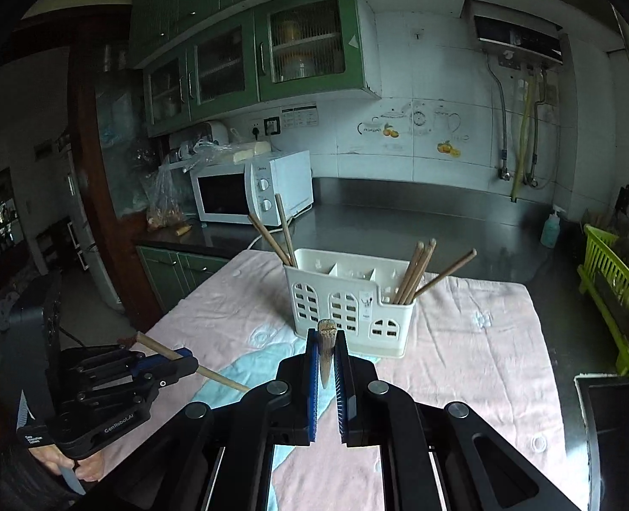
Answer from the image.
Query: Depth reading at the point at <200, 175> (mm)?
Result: 982
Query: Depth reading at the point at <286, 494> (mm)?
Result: 205
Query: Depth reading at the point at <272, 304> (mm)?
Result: 533
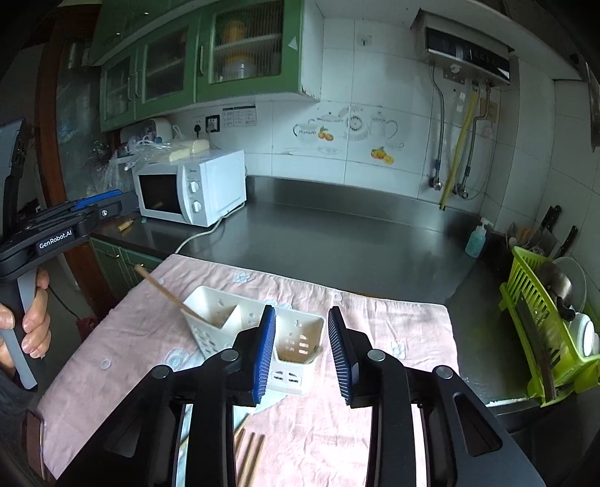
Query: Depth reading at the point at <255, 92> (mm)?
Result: 549
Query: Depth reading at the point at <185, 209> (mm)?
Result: 769
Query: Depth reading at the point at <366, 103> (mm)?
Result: 742
